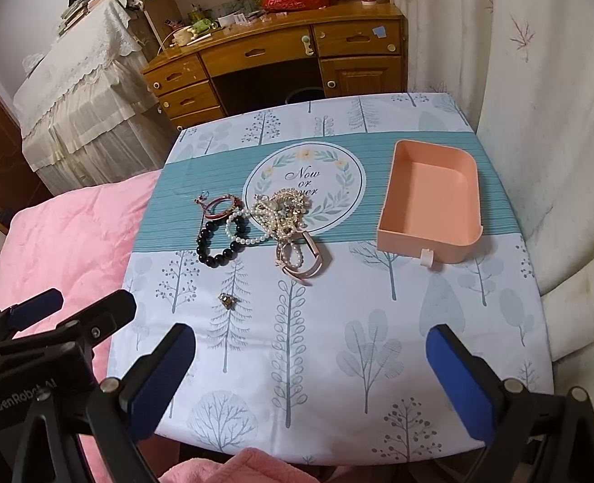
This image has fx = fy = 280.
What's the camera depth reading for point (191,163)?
21.9 inches.
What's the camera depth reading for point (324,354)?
12.1 inches.
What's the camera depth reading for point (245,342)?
13.3 inches.
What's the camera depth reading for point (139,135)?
49.2 inches.
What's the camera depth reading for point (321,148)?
19.0 inches.
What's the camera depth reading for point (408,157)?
16.2 inches.
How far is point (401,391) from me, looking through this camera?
10.4 inches.
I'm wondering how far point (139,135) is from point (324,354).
58.0 inches.
